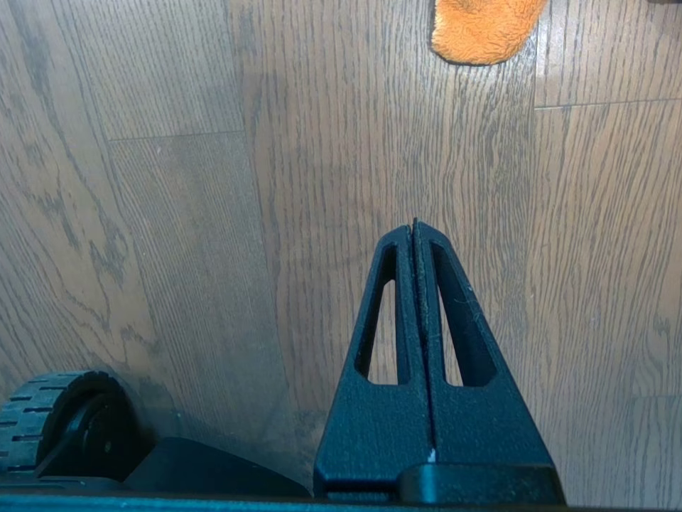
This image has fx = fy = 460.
the surface at column 161, row 276 minus the surface at column 192, row 68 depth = 7.4 cm
the surface at column 680, row 267 distance from lens = 42.8 cm
the surface at column 141, row 105 depth (from camera) = 41.1 cm
sensor-to-surface at column 136, row 222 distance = 45.2 cm
lens-to-surface at column 220, row 121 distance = 41.1 cm
the surface at column 206, row 260 depth value = 46.1 cm
the surface at column 220, row 121 → the surface at column 680, row 267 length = 46.2 cm
